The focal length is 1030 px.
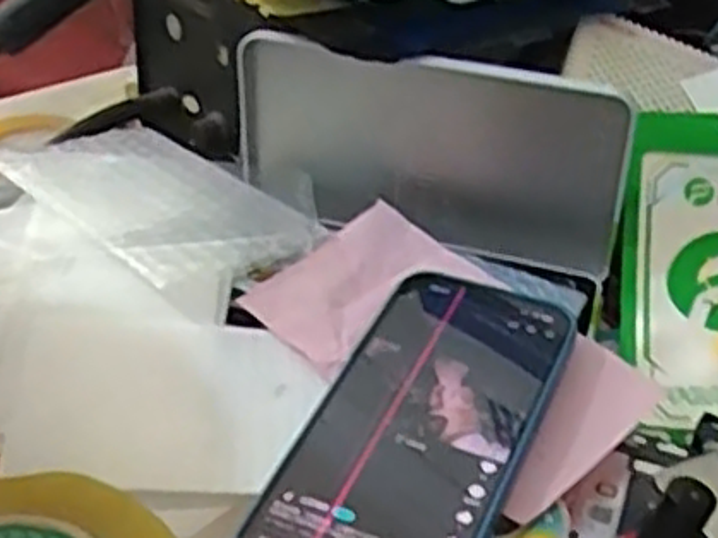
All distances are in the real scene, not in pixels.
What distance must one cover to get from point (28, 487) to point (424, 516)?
0.448ft

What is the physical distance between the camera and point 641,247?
47.8 cm

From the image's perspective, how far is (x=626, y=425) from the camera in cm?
40.5

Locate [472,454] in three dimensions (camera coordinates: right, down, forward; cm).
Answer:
(4.2, 6.9, 37.8)

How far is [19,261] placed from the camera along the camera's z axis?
0.458 meters

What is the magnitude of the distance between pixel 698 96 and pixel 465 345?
0.686 ft

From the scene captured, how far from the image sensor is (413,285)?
451 millimetres

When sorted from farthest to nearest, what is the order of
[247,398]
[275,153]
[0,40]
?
[0,40]
[275,153]
[247,398]

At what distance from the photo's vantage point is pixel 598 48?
0.530 meters

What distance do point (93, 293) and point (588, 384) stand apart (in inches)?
8.27

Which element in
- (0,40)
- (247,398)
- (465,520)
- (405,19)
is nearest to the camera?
(465,520)

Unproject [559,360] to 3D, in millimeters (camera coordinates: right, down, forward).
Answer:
(81, 37, 411)

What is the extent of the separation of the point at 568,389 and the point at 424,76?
16.1cm

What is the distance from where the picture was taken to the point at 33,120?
0.699 metres

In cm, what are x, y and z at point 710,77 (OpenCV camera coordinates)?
(18.3, -10.0, 52.8)

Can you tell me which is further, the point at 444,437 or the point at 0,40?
the point at 0,40

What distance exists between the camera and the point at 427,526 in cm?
35.7

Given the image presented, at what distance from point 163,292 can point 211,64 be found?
210mm

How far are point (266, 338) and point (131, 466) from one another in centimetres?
8.4

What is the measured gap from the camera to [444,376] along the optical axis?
1.340 ft

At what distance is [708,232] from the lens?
48.1cm

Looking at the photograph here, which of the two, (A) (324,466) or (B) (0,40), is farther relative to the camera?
(B) (0,40)
